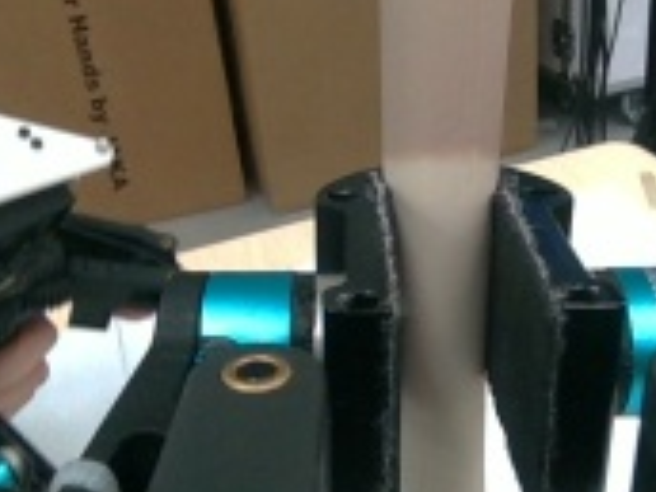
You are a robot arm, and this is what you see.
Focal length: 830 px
The point at <635, 36> sits 6.7ft from the camera.
The distance between the lens and the point at <40, 51> is 5.9ft.
The estimated depth of the point at <127, 116> from the camera is 6.3ft.
In this image, the depth of the point at <295, 432> is roughly 0.2ft.
The point at <43, 78> sits 6.0ft from the camera.
